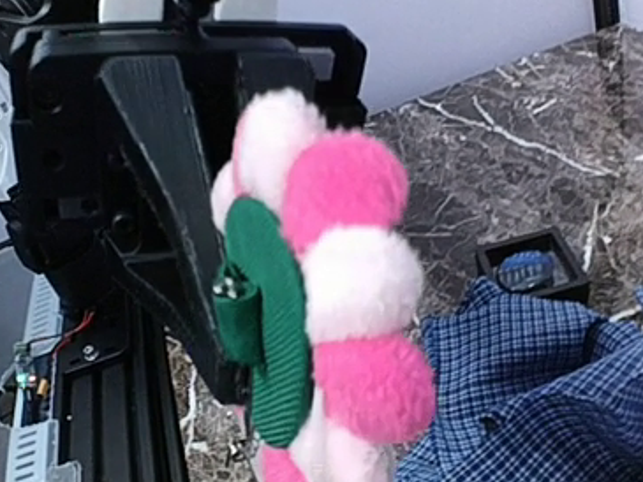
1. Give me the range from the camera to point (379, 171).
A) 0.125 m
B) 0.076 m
B)
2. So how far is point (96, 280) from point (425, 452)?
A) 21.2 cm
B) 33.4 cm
B)
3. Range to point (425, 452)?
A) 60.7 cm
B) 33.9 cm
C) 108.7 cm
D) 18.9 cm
B)
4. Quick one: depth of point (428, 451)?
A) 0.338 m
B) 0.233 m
A)
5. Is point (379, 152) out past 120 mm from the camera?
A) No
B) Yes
A)
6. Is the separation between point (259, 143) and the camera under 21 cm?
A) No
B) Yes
B)
